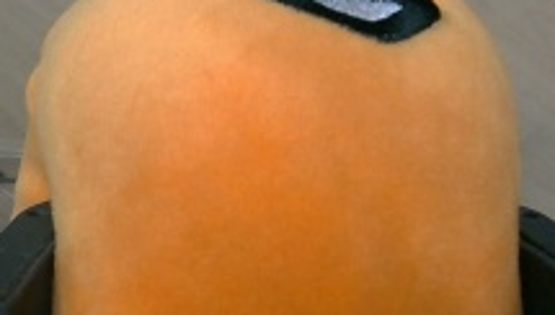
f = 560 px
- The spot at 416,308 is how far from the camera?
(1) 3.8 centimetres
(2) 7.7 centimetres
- (2) 7.7 centimetres
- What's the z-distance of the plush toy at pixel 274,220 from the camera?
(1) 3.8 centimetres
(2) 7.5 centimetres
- (2) 7.5 centimetres
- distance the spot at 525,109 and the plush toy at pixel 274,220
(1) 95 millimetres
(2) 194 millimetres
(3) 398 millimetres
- (2) 194 millimetres
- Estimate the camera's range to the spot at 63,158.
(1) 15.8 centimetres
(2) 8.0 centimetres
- (2) 8.0 centimetres
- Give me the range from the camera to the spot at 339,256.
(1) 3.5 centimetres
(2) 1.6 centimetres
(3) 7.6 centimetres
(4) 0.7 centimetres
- (3) 7.6 centimetres
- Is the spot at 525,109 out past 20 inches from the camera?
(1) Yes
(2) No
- (2) No
